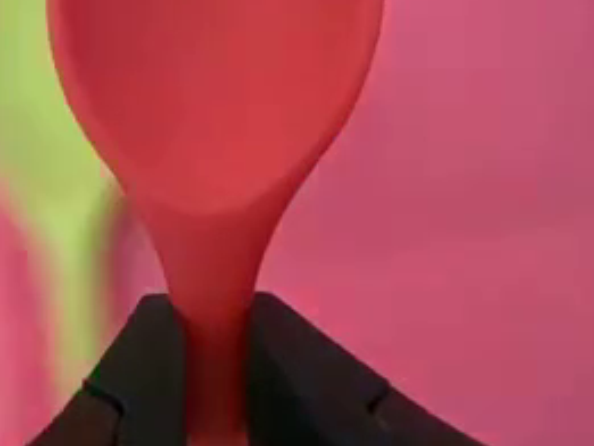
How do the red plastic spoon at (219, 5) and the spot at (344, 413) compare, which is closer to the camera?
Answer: the spot at (344, 413)
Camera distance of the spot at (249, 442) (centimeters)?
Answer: 9.3 centimeters
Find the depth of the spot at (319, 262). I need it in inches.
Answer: 6.6 inches
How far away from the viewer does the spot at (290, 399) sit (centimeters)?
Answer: 7.7 centimeters
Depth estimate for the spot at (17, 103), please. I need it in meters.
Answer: 0.164 meters
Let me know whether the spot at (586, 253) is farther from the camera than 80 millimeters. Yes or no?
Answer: yes
